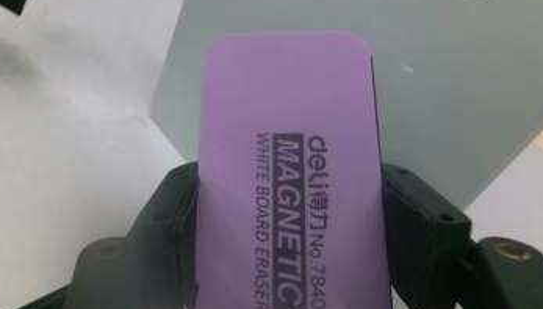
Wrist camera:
distance from camera to pixel (77,27), in metres? 0.361 metres
distance from camera to pixel (8,146), in metres? 0.231 metres
distance from camera to pixel (517,96), in metres? 0.125 metres
distance from camera to pixel (161,22), in metres? 0.399 metres
distance from camera to pixel (395,22), in metres? 0.150 metres
